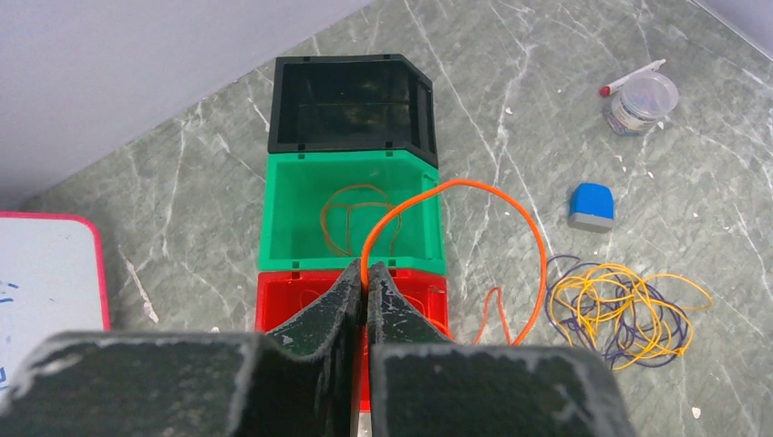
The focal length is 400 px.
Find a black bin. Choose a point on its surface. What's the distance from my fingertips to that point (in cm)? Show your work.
Where the fingertips would meet: pixel (369, 267), depth ~ 14.9 cm
Black bin: pixel (353, 100), depth ~ 50.0 cm
Ahead = object depth - fingertip depth = 50.0 - 14.9 = 35.1 cm
Right of the fingertips ~ -3.5 cm
Down from the fingertips ~ -17.1 cm
Total distance = sqrt(ahead**2 + right**2 + down**2) = sqrt(35.1**2 + (-3.5)**2 + (-17.1)**2) = 39.2 cm
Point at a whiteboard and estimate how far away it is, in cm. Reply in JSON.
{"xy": [52, 275], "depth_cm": 37.1}
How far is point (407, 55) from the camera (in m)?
0.534
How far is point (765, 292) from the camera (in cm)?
43.1
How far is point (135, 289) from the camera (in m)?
0.435
